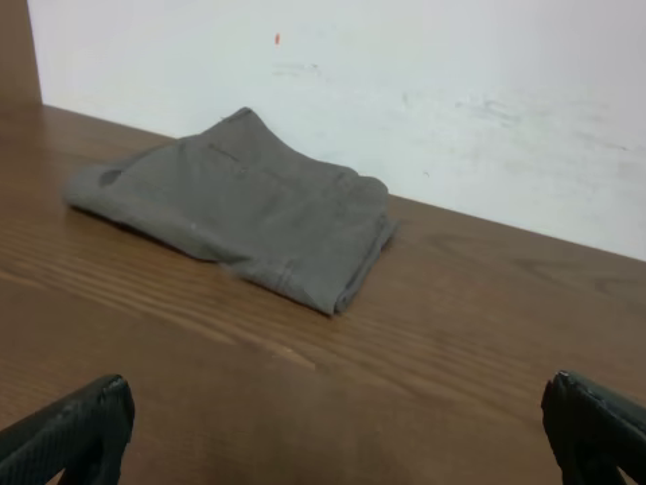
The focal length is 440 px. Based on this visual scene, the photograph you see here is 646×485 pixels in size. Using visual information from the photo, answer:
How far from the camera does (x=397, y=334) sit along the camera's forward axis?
0.368m

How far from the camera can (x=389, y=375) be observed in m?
0.328

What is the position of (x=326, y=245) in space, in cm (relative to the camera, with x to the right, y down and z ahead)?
(0.4, 0.3, 41.1)

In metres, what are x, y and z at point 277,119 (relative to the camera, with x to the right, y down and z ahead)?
(-0.060, -0.165, 0.588)

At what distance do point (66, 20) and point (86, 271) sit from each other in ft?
1.340

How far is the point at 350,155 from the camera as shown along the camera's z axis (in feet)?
1.939

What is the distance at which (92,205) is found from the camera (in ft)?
1.326

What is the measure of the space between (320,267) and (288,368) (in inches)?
3.88

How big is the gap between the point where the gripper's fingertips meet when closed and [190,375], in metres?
0.229

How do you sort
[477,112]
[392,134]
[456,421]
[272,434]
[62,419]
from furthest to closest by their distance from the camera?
[392,134] → [477,112] → [456,421] → [272,434] → [62,419]

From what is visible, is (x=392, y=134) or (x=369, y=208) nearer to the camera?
(x=369, y=208)

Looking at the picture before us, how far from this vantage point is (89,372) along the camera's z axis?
28.5cm

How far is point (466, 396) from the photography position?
322 millimetres

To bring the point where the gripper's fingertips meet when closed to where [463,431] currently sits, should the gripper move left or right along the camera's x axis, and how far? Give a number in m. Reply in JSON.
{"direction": "right", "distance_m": 0.094}

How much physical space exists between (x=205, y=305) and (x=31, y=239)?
0.563 feet

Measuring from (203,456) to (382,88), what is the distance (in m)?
0.449

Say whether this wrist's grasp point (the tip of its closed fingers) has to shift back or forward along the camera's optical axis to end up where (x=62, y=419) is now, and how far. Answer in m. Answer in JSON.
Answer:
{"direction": "back", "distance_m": 0.022}

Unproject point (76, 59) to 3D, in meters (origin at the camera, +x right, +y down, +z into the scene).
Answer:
(-0.339, -0.251, 0.610)

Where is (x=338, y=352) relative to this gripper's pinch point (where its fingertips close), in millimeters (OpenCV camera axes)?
(10, 51, 244)

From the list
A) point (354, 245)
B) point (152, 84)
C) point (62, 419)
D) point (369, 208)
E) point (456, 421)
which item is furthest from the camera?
point (152, 84)

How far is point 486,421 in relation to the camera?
30.6 cm

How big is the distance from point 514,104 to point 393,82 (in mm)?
148

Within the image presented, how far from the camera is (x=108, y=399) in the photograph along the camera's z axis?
8.7 cm

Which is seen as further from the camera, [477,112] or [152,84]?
[152,84]

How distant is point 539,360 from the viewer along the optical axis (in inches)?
14.59

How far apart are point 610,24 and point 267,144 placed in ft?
1.341
